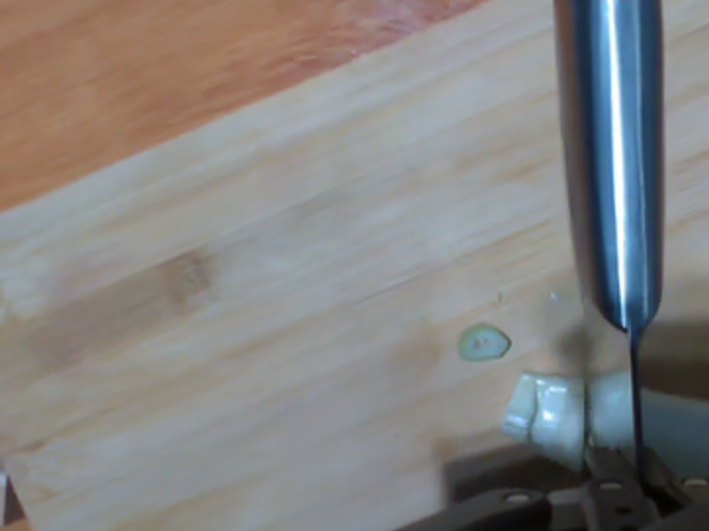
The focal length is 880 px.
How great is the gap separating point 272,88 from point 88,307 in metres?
0.10

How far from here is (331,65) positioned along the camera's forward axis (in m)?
0.31

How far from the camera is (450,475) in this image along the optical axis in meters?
0.29

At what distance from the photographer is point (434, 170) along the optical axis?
295 mm

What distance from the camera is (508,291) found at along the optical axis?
11.44 inches

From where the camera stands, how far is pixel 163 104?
0.32 m

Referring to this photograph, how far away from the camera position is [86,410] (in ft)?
1.02

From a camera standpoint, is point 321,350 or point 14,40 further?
point 14,40

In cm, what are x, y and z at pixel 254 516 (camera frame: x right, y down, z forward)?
(-3.3, 8.4, 30.3)

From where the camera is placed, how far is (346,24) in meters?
0.31

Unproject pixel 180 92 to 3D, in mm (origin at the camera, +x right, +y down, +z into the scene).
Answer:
(-60, -61, 322)

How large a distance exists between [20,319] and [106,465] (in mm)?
57

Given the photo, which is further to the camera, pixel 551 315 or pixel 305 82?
pixel 305 82

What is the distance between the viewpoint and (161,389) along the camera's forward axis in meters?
0.31

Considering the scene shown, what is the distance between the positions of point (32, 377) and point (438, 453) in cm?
13.9

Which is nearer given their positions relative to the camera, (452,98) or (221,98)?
(452,98)

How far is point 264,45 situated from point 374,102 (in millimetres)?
48

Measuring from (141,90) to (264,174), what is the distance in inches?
2.29

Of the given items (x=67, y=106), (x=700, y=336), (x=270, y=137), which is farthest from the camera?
(x=67, y=106)

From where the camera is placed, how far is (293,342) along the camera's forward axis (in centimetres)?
30.0

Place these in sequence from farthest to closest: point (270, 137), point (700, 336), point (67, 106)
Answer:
1. point (67, 106)
2. point (270, 137)
3. point (700, 336)

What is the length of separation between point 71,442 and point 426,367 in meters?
0.12

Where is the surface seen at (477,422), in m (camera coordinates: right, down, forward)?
(0.041, 0.052, 0.291)
